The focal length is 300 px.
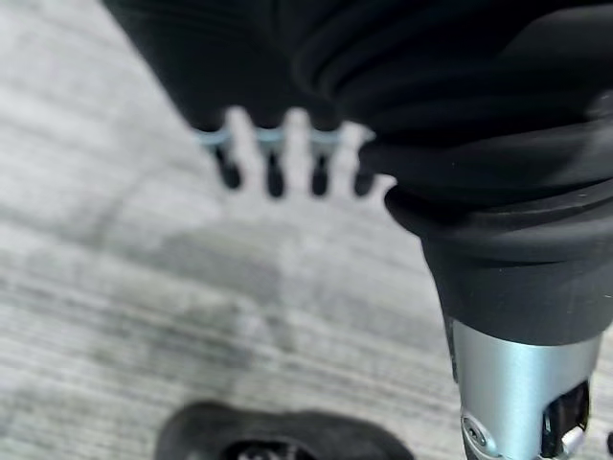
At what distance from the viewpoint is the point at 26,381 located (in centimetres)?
21.3

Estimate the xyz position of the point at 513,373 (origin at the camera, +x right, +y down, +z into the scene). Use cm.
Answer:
(5.8, 3.7, 8.7)

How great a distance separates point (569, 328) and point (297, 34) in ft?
0.32

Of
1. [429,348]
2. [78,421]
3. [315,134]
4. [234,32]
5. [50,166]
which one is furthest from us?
[429,348]

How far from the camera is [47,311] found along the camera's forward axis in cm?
22.7

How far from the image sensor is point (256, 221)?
0.947ft

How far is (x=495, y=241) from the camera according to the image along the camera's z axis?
2.69 inches

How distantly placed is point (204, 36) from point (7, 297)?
26.3 cm

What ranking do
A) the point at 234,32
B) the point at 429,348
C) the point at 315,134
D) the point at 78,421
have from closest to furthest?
1. the point at 234,32
2. the point at 315,134
3. the point at 78,421
4. the point at 429,348

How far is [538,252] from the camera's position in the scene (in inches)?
2.63

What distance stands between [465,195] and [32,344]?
0.972 feet

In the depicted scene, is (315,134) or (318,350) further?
(318,350)

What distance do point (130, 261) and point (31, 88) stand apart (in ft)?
0.56

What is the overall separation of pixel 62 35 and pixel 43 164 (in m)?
0.12

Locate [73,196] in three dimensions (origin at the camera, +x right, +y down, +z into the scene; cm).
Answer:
(-19.8, -4.2, 24.8)

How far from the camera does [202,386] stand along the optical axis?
246 mm

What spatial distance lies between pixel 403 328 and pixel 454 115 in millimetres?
281

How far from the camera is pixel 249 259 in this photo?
280 millimetres

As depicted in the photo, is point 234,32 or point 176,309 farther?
point 176,309

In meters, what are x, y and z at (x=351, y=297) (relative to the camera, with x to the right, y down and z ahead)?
(0.039, 0.051, 0.301)

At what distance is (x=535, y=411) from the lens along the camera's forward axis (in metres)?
0.09

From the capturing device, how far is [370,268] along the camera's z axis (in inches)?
12.31
